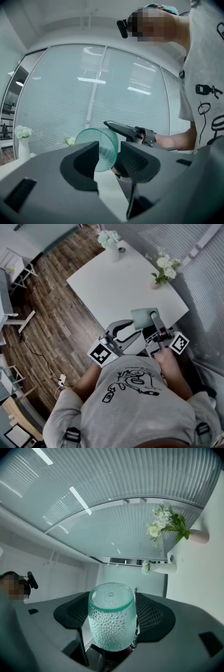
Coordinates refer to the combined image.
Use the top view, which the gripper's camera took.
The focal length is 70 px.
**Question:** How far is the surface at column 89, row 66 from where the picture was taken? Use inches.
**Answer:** 27.0 in

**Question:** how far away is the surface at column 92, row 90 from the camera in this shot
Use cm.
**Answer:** 63.9 cm

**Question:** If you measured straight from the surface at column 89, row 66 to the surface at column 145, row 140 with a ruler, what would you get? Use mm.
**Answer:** 902 mm

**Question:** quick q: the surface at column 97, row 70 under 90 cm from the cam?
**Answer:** yes

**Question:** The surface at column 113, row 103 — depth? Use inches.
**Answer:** 26.1 in

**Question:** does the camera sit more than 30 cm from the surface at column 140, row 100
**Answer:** yes

